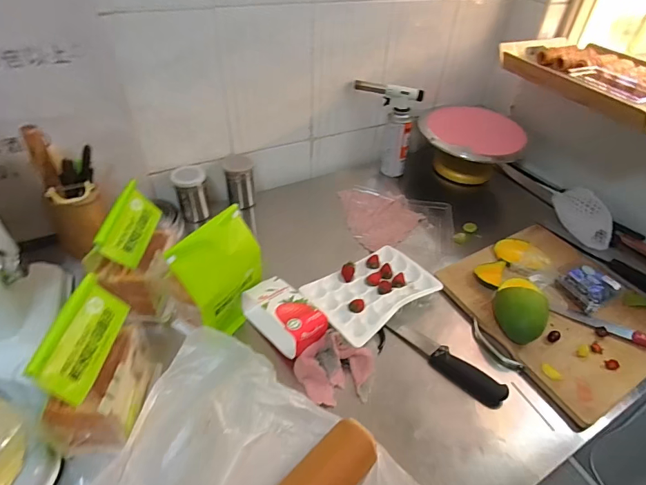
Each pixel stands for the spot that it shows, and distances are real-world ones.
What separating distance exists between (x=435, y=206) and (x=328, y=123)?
333mm

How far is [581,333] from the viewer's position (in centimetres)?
67.2

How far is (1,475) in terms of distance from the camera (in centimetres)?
48.0

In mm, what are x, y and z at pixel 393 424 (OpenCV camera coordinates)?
(107, 272, 582)

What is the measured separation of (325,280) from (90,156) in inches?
18.72

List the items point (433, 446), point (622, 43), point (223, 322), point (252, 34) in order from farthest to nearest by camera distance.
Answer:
point (622, 43)
point (252, 34)
point (223, 322)
point (433, 446)

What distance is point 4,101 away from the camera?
2.172ft

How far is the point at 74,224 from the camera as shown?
751mm

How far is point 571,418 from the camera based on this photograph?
58.6 centimetres

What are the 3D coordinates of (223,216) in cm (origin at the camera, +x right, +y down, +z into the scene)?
(-15.1, -4.0, 61.7)

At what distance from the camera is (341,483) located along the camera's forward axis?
485 mm

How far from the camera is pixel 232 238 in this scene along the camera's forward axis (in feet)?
2.010

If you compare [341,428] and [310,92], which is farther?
[310,92]

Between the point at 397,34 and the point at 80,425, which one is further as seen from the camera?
the point at 397,34

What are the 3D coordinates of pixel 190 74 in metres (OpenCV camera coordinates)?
(-0.252, -0.320, 0.768)

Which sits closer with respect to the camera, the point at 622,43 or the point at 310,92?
the point at 310,92

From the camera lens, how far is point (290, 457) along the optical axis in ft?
1.734

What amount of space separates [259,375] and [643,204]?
1.062 metres

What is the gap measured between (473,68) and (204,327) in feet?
3.247

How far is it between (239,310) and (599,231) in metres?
0.794

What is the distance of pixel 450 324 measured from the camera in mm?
718

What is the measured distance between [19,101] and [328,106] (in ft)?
1.922

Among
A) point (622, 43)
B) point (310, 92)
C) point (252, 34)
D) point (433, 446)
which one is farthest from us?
point (622, 43)
